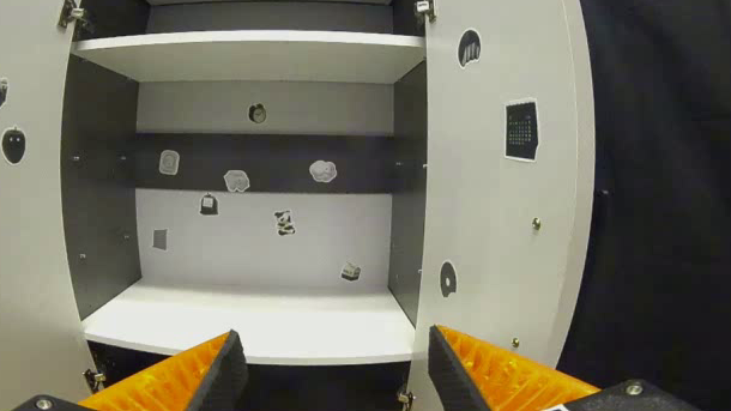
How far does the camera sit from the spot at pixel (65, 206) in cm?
Around 44.4 cm.
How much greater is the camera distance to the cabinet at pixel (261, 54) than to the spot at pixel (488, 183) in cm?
Around 20.6 cm.
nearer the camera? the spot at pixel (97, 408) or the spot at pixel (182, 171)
The spot at pixel (97, 408).
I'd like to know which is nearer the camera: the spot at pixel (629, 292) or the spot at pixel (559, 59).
The spot at pixel (559, 59).
